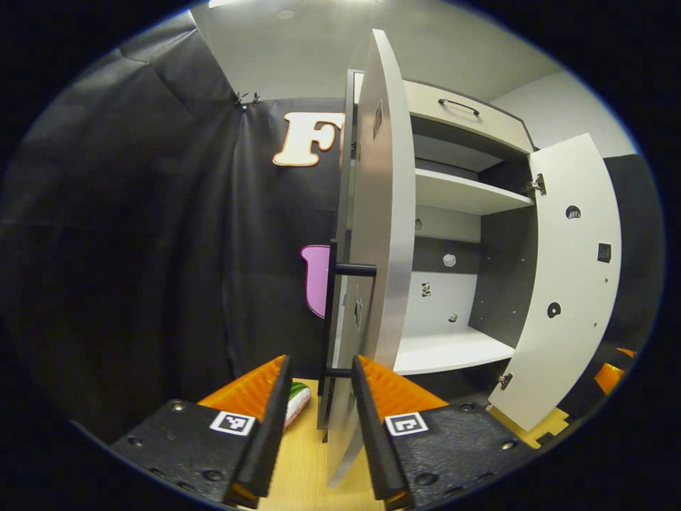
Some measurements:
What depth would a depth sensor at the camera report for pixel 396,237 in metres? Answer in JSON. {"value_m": 0.126}
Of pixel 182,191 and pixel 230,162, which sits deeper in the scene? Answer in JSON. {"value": "pixel 230,162"}
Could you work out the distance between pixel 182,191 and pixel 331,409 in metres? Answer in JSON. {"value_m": 0.729}
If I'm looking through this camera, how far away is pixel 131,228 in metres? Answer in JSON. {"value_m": 0.326}
